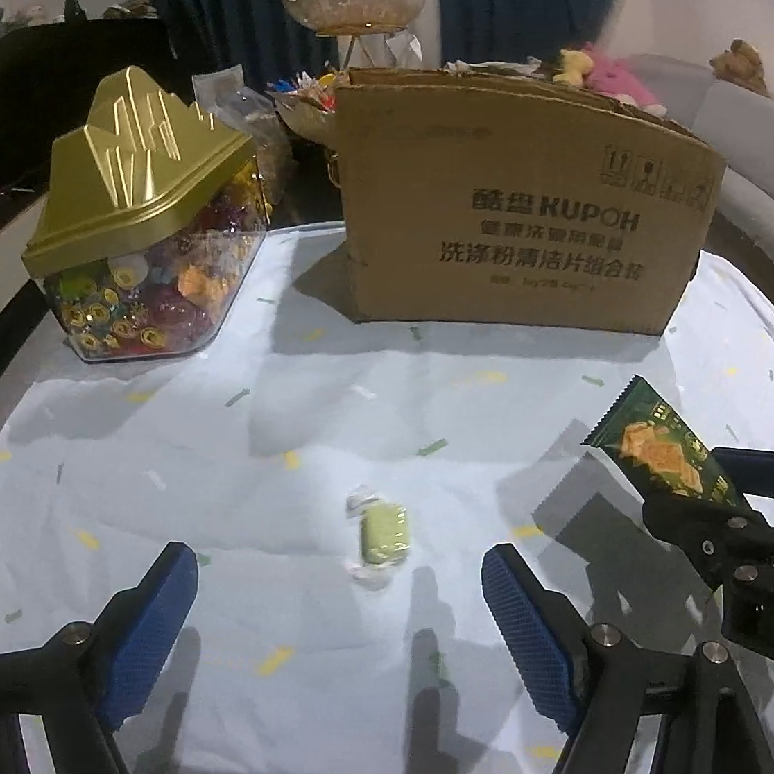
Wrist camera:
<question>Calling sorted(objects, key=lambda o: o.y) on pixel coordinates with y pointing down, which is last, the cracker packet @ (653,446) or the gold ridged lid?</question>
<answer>The cracker packet.</answer>
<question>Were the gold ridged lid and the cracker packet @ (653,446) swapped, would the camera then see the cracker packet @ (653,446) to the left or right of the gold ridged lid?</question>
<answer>Left.</answer>
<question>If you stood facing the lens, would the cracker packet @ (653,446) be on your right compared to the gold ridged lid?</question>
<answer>No.</answer>
